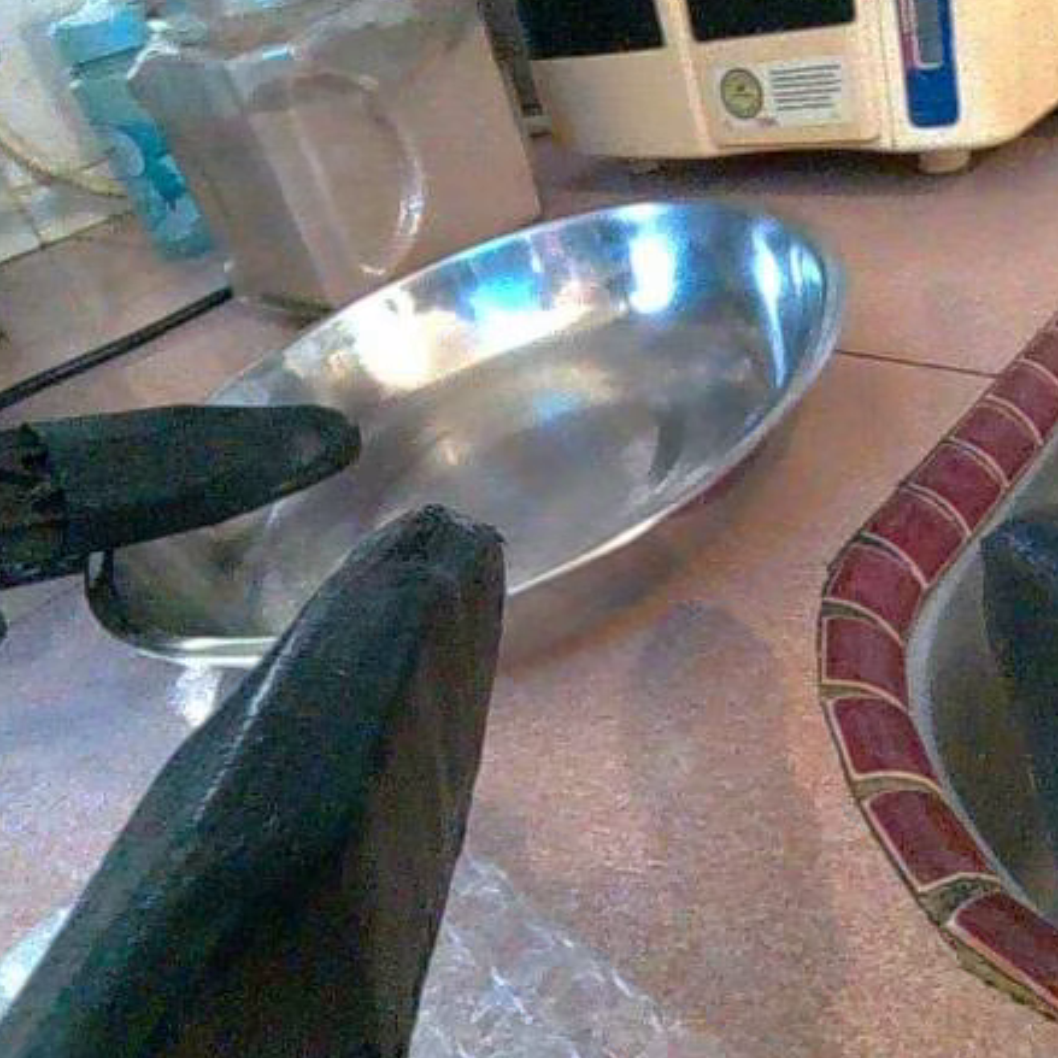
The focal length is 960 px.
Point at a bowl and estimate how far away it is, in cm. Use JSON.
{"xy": [548, 377], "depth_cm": 28.6}
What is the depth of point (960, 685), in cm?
19.6
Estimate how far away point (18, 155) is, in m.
0.642
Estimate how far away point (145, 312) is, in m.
0.485
